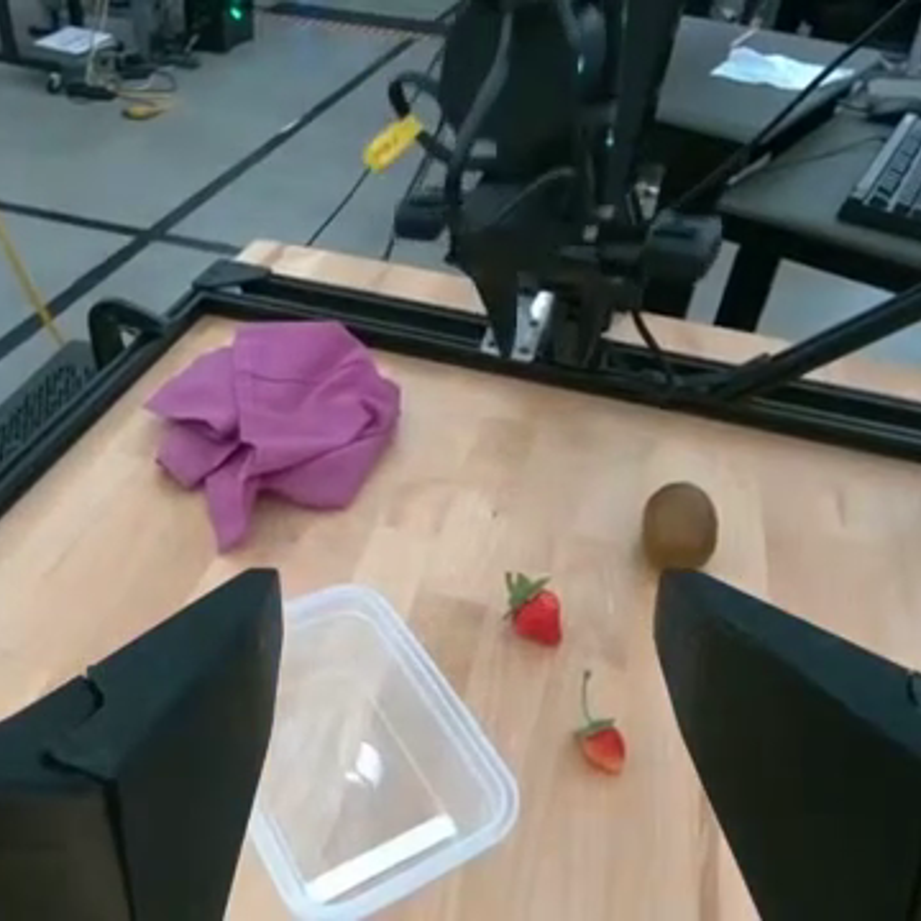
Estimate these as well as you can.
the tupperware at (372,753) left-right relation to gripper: left
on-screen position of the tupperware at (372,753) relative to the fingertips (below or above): below
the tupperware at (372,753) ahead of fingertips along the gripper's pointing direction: 28cm
